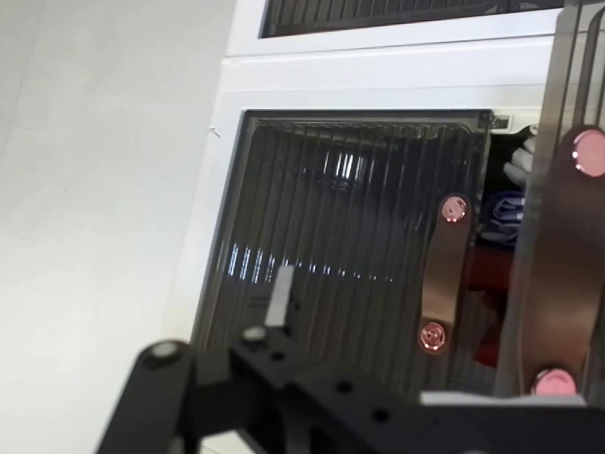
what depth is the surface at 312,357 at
Around 327 millimeters.
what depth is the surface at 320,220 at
Around 344 millimeters.
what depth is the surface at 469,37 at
Around 300 millimeters.
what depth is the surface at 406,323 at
Around 297 millimeters.
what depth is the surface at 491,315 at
Around 363 millimeters.
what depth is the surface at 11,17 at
Around 1247 millimeters.
